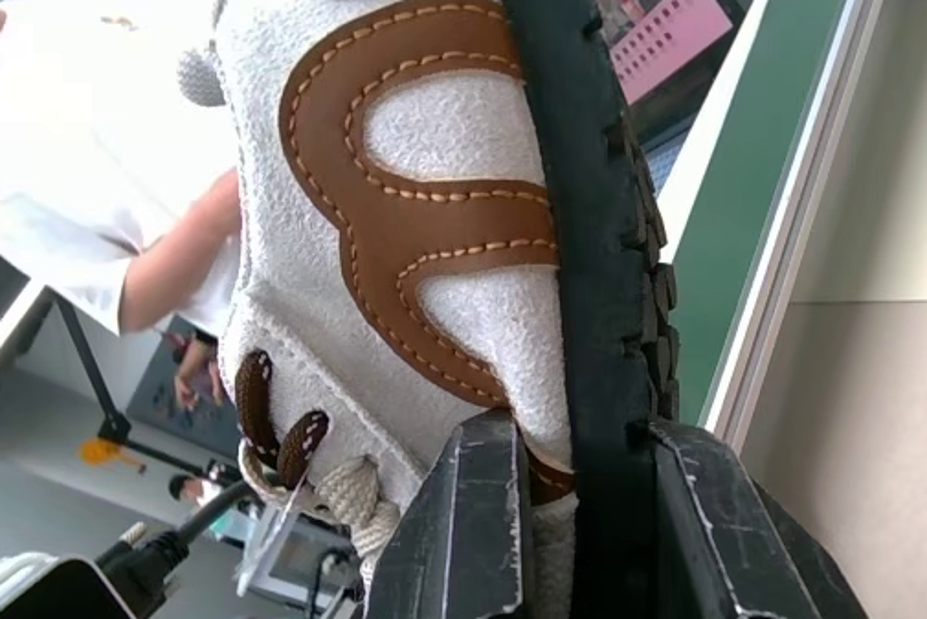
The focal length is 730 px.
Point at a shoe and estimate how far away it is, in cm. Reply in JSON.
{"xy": [395, 313], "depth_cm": 9.9}
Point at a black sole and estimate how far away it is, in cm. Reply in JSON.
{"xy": [615, 285], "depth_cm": 9.3}
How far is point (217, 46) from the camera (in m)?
0.10
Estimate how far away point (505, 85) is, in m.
0.09
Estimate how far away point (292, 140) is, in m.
0.10
